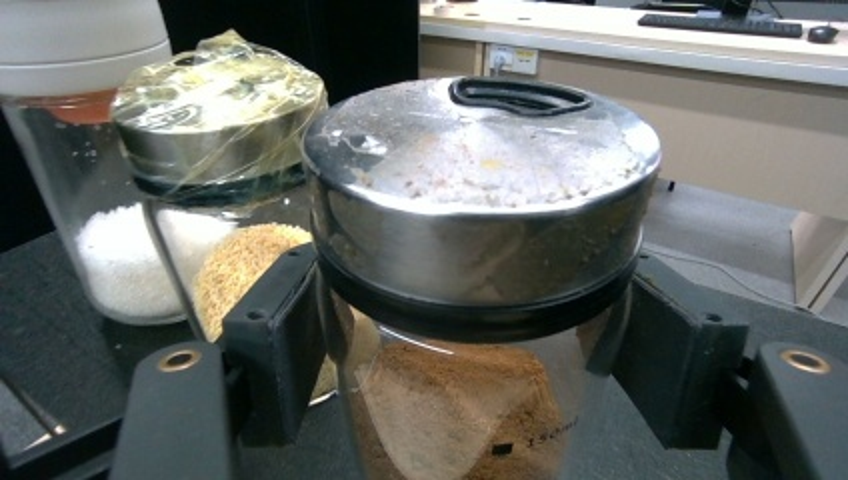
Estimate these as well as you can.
Which of these two is further from the camera: the foil-wrapped lid at pixel (217, 107), the jar at pixel (79, 43)?
Answer: the jar
Grasp planning: width of the foil-wrapped lid at pixel (217, 107)? Roughly is fine.
Answer: 52 mm
